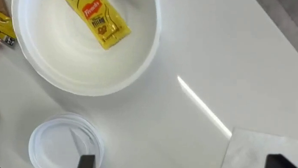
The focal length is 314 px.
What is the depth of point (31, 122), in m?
0.43
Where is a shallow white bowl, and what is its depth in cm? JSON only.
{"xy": [69, 55], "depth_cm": 38.0}
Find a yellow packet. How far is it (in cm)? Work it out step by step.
Position in the image: (97, 12)
Endpoints: (84, 21), (108, 1)
Span in pixels = sqrt((108 - 84)**2 + (21 - 1)**2) = 31 px
True span ~ 3.6 cm
Distance = focal length * true span / span in pixels = 314 * 3.6 / 31 = 36.5 cm
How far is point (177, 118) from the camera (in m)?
0.41
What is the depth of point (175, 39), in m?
0.37
